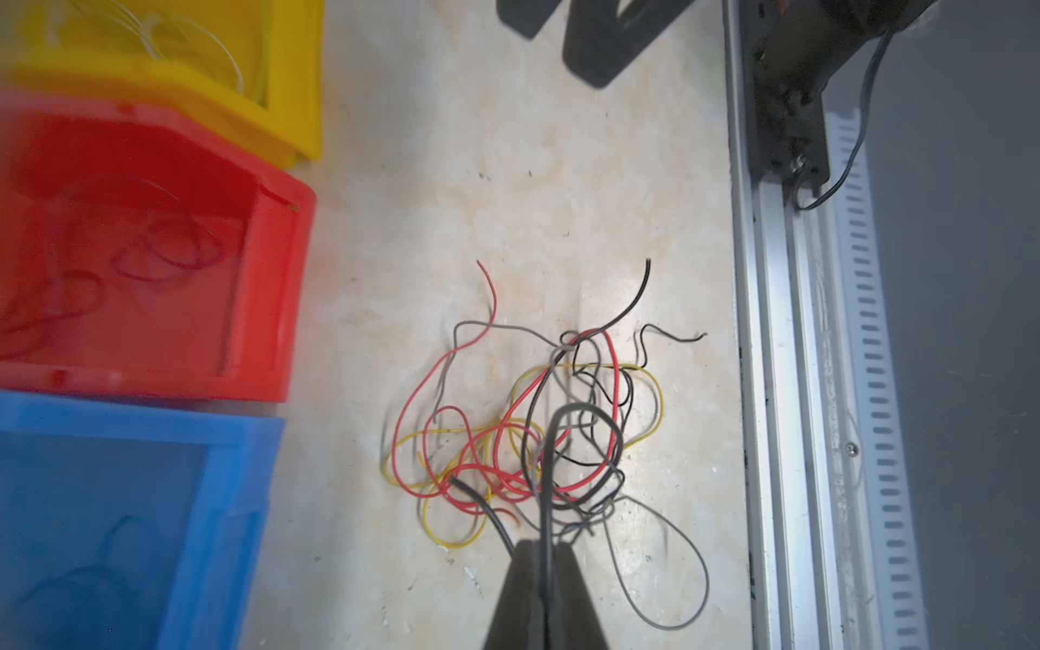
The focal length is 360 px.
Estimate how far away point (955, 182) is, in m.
0.34
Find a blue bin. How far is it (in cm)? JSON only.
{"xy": [135, 488], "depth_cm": 19.4}
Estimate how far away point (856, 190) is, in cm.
32.0
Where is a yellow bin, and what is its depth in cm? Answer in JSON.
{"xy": [222, 59], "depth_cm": 24.1}
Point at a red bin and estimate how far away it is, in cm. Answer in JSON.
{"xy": [157, 228], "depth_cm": 21.6}
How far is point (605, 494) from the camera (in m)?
0.24
